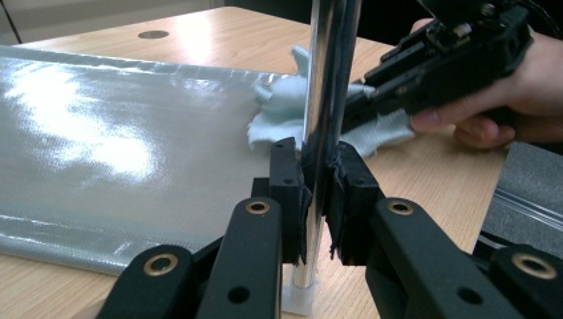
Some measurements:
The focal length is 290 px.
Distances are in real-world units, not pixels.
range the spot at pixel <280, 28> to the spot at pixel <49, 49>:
14.4 inches.
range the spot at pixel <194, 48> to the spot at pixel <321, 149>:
16.1 inches.
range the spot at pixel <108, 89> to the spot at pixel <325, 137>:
12.5 inches.
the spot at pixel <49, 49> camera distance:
16.0 inches.
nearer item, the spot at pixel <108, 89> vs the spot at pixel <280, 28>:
The spot at pixel <108, 89>.
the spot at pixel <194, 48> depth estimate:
17.1 inches.
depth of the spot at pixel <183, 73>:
14.1 inches.
